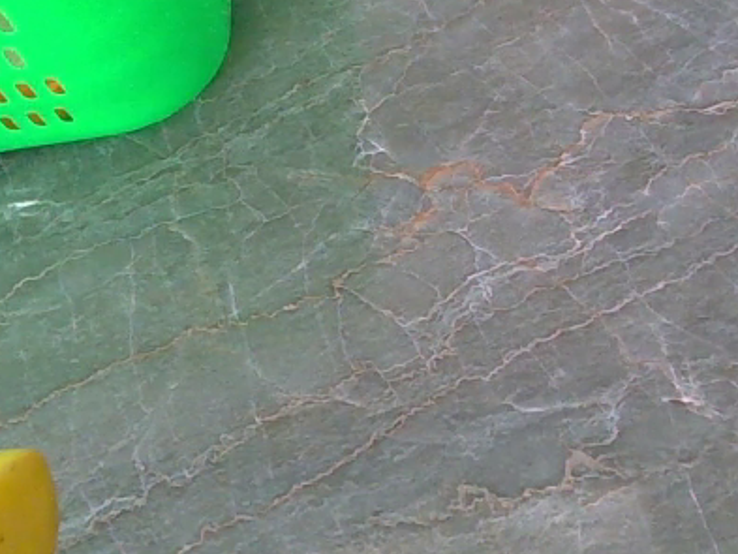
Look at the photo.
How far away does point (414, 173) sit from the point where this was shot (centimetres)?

19.6 cm

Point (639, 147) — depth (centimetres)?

19.1 cm

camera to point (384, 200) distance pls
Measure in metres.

0.193 m

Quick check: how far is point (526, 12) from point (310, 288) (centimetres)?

11.7 cm

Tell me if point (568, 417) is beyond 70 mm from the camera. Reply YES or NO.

YES

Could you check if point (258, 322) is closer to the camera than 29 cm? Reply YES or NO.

YES

